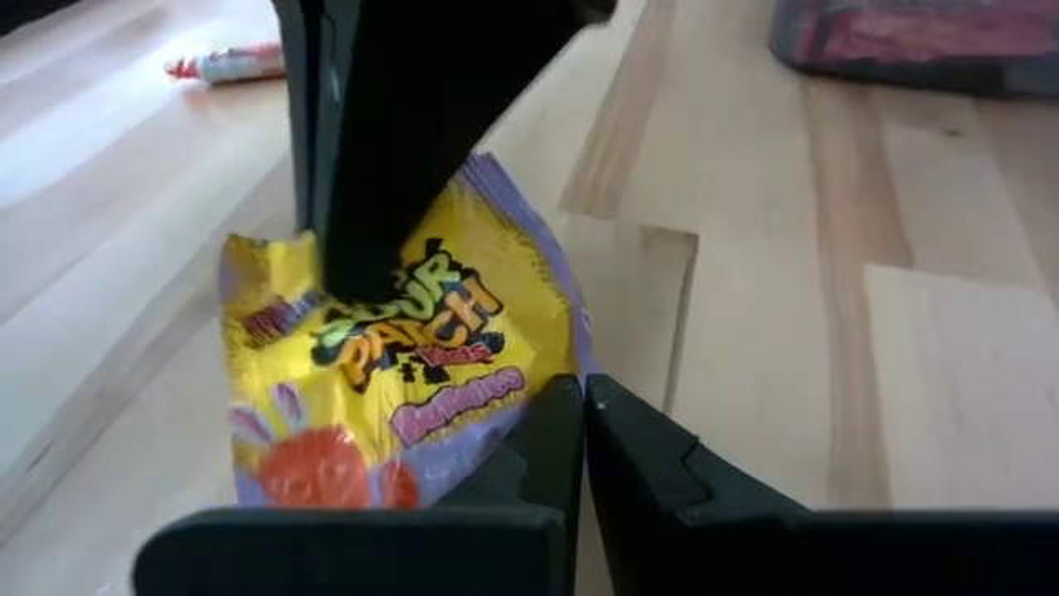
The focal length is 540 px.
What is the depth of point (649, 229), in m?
0.158
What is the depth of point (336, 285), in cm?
10.5
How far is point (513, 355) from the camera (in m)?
0.100
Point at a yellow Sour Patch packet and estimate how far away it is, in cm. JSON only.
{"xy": [384, 388], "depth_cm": 8.8}
